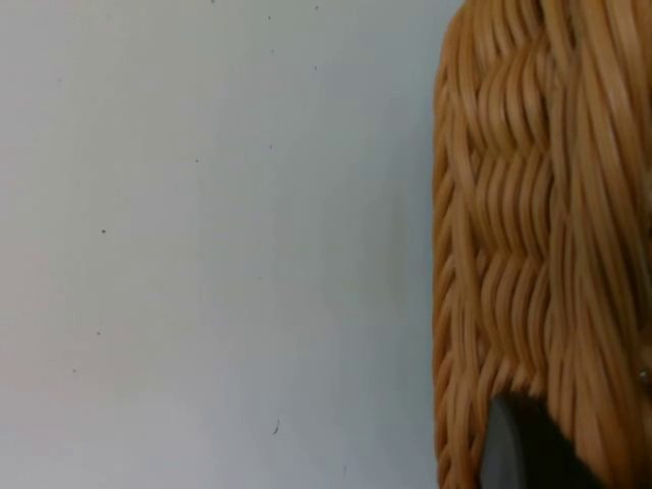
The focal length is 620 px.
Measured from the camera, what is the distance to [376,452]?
0.948 ft

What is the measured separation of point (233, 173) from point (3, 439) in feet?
0.381

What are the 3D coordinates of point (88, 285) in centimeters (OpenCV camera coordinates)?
(-7.9, 1.0, 20.5)

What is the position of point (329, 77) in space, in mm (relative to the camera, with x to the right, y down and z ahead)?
(0, -74, 262)

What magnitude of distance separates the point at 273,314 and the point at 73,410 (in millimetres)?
81

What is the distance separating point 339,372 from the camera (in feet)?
0.899

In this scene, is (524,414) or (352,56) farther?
(352,56)

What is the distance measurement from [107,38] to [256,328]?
0.116 meters

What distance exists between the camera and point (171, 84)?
8.66 inches

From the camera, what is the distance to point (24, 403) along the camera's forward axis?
194 millimetres

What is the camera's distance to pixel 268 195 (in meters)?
0.246

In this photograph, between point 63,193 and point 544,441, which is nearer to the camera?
point 544,441

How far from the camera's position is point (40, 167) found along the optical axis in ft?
0.640

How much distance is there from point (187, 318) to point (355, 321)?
81 millimetres

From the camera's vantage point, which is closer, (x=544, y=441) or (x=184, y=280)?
(x=544, y=441)

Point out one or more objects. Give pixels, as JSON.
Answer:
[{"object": "woven basket wall", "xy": [530, 233]}]

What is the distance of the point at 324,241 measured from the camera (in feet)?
0.865

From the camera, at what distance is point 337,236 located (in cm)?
26.7
